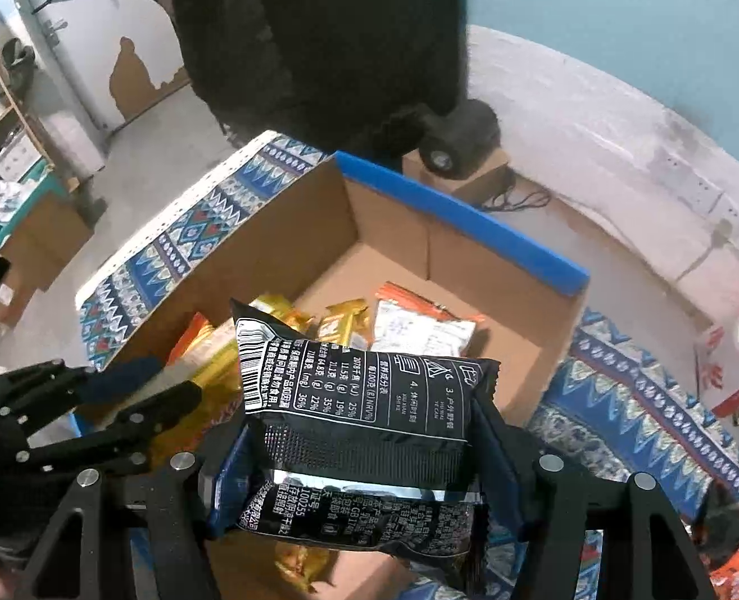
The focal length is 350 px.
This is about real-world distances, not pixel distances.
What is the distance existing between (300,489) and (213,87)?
78.5 centimetres

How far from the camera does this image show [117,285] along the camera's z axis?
36.7 cm

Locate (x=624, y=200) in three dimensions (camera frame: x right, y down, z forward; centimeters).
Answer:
(59.6, -23.6, 62.5)

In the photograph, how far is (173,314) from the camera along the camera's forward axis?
22.8cm

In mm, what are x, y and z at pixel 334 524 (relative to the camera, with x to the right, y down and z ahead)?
(-10, 64, 84)

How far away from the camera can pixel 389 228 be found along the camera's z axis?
307mm

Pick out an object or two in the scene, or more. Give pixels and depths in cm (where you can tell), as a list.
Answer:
- box (461,225): 23.6 cm
- dark coat (314,28): 44.3 cm
- black snack packet (359,393): 9.7 cm
- orange snack pack (736,567)

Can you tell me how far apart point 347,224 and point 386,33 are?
0.482m

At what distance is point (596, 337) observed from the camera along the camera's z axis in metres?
0.258

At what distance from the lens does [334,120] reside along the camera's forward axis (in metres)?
0.626

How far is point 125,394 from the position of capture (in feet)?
0.530

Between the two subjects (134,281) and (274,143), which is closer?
(134,281)

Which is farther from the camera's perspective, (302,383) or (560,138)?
(560,138)

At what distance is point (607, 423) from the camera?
0.216 metres

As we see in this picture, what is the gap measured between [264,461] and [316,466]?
15 millimetres

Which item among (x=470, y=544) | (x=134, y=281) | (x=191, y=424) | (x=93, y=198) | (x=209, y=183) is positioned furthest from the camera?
(x=93, y=198)

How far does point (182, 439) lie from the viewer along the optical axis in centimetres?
16.4

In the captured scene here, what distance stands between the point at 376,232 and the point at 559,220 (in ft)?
2.290
